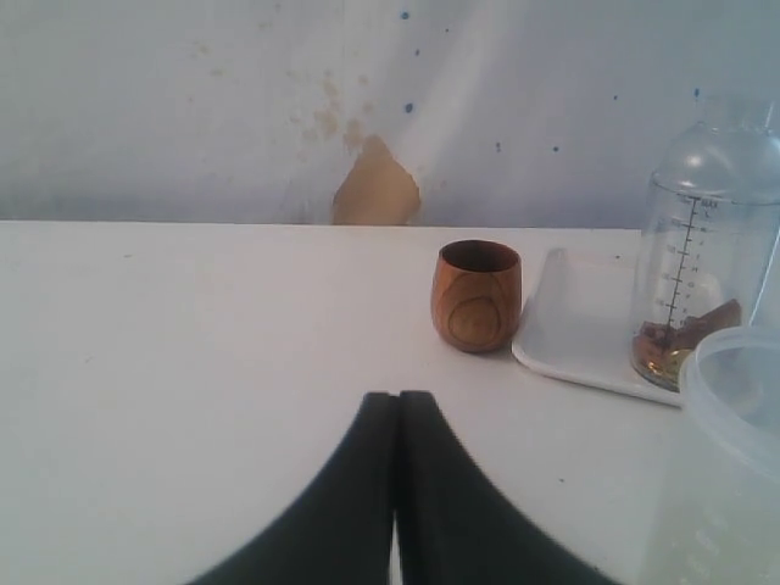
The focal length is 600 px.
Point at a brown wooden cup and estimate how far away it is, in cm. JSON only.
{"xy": [475, 296], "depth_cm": 39.9}
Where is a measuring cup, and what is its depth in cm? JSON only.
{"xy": [701, 261], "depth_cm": 34.6}
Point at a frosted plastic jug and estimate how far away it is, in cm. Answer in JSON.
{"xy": [731, 452], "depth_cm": 20.0}
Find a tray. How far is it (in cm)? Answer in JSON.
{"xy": [573, 330], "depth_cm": 44.9}
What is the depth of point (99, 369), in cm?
39.6
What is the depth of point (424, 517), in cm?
7.4
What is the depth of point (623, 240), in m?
0.616
